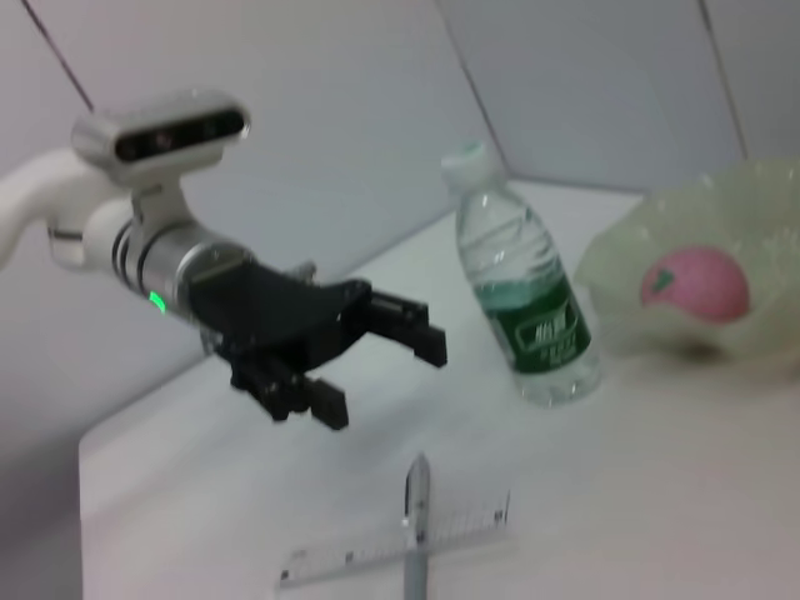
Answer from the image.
**Question:** How long is the bottle physically?
**Answer:** 178 mm

**Question:** Teleop here, how wide is the bottle so I can set the jaws?
**Answer:** 57 mm

